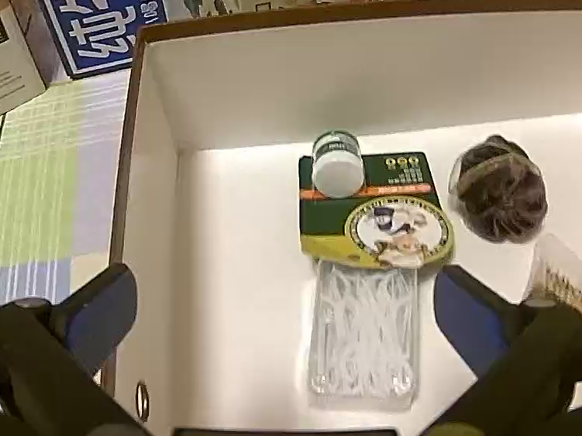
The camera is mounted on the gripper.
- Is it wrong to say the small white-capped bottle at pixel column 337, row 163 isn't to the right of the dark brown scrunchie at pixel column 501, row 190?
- no
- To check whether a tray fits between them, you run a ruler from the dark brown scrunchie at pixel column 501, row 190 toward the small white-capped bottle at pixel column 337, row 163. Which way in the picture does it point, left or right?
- left
